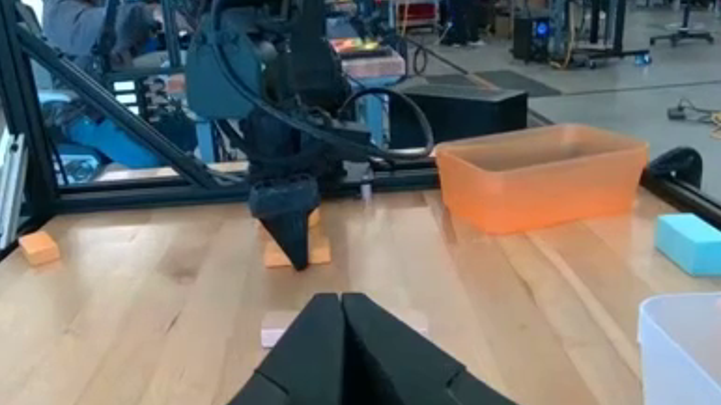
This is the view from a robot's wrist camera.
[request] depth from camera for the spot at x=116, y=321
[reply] roughly 47.7cm
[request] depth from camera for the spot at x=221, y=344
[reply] roughly 44.3cm
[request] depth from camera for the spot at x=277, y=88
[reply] roughly 47.6cm
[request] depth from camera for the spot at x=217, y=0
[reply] roughly 46.9cm
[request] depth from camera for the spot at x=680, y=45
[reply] roughly 548.2cm
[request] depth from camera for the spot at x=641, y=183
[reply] roughly 72.2cm
